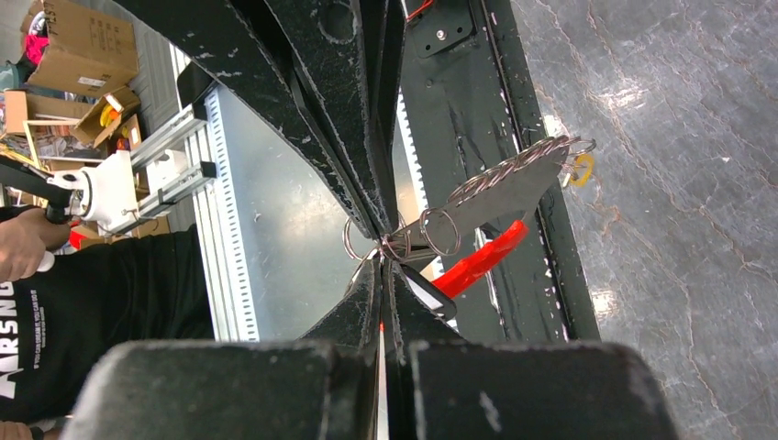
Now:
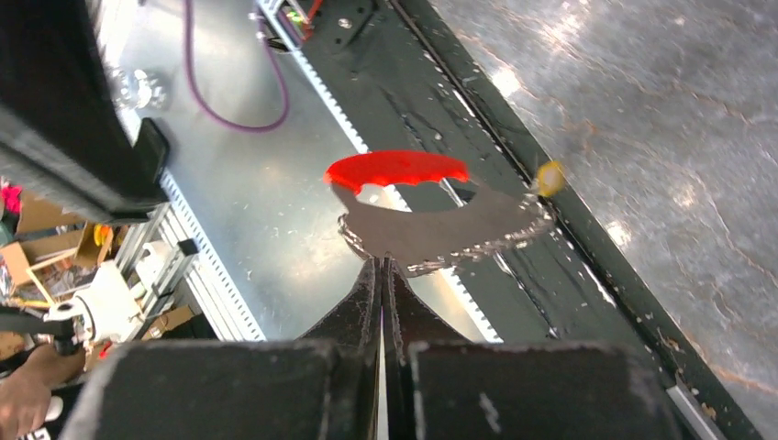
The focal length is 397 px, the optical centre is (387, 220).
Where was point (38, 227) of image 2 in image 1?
[48, 85]
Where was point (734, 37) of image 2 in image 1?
[763, 191]
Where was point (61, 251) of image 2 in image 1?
[63, 117]
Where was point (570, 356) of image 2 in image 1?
on the gripper
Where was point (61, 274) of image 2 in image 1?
[55, 139]
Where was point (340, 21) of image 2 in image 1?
[438, 32]
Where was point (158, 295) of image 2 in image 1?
[160, 201]
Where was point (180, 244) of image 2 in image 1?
[202, 163]
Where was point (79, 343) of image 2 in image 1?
[70, 215]
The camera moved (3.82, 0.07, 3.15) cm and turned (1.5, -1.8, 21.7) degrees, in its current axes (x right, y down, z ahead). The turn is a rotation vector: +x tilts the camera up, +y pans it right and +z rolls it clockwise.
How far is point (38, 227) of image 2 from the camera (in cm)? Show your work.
Match in image 1: (48, 85)
Lens distortion: small
Corrected for the turn = (48, 85) rotated by (-1.5, 1.8, -21.7) degrees = (47, 228)
Parallax in x = 47 - 38 = 9 px, too small to triangulate
Depth by eye ≈ 250.2 cm
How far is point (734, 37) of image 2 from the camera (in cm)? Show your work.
Match in image 1: (763, 191)
Lens distortion: small
Corrected for the turn = (763, 191) rotated by (-1.5, 1.8, -21.7) degrees = (748, 58)
Parallax in y = 58 - 37 = 21 px
Pixels from centre = 58 - 220 = -162 px
Depth = (focal length × move down - pixels from centre × move ahead) / parallax = (397 × 0.07 - (-162) × 3.15) / 21 = (27.79 - (-510.3)) / 21 = 538.09 / 21 = 25.6 cm
